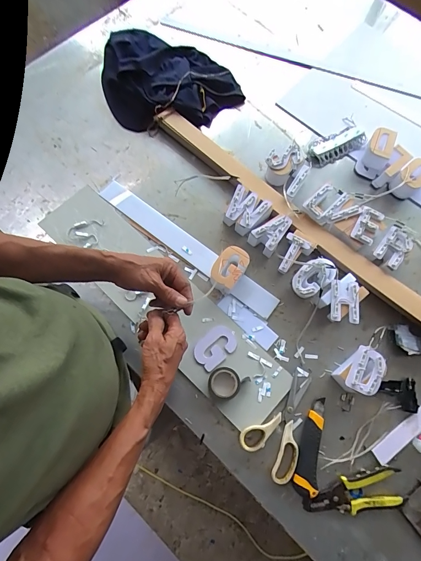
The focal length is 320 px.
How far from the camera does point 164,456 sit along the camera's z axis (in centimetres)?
123.2

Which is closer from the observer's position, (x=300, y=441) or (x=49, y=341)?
(x=49, y=341)

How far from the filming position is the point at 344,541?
0.54 m

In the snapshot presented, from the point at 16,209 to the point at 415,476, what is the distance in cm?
93.8

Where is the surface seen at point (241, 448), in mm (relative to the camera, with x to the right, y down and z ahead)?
(54, 299, 574)

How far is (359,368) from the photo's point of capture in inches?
22.93

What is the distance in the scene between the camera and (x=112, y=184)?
2.366 ft

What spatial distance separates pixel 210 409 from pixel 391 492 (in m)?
0.34

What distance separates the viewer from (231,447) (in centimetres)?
57.7

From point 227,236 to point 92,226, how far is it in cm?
29.0

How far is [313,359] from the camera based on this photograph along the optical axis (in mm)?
630

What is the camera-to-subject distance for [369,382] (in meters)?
0.57

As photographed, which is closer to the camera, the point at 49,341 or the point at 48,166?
the point at 49,341

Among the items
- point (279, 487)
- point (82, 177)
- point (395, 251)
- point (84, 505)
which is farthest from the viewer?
point (82, 177)

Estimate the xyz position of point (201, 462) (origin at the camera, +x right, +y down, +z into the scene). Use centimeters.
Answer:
(-3.5, 69.9, 123.7)

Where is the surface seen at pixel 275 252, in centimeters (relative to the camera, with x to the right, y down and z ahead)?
(13.5, -5.8, 67.4)

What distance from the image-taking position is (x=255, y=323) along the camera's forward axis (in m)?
0.64

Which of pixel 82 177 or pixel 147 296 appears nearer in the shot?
pixel 147 296

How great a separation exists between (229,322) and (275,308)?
0.326 ft

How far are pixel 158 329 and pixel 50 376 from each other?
185 mm

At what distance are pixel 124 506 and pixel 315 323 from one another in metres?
1.01

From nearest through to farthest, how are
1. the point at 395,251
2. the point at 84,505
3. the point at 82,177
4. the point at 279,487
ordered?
the point at 84,505 < the point at 279,487 < the point at 395,251 < the point at 82,177

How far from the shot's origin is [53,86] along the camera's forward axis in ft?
2.66
